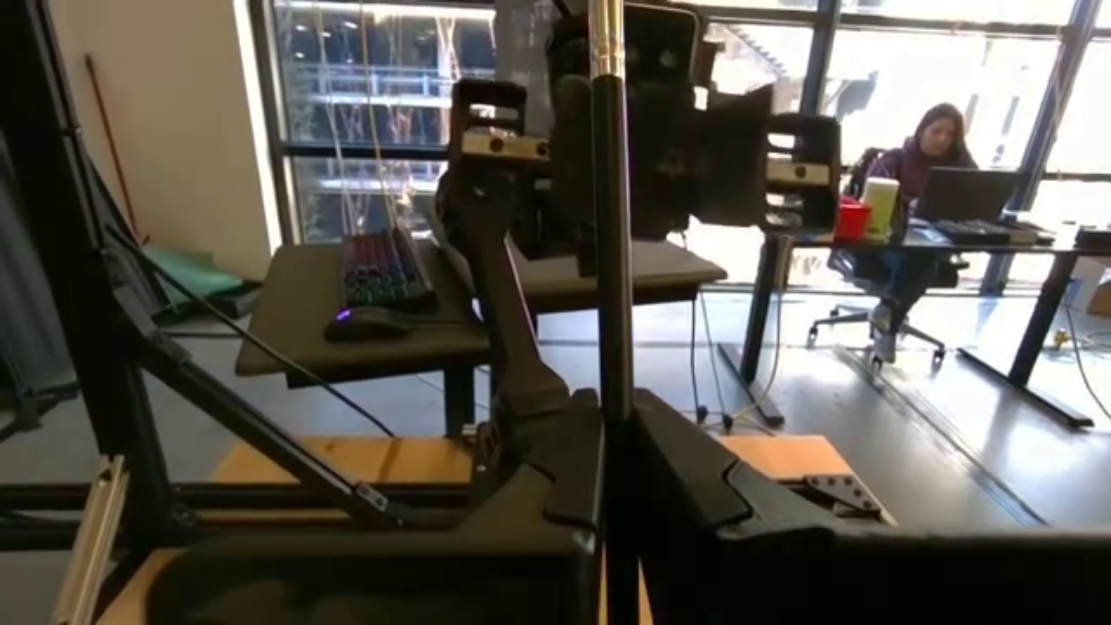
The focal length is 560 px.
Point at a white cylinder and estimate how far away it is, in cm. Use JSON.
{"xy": [880, 188], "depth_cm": 207.5}
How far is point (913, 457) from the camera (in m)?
2.178
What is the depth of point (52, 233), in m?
0.418
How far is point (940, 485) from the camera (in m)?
2.028
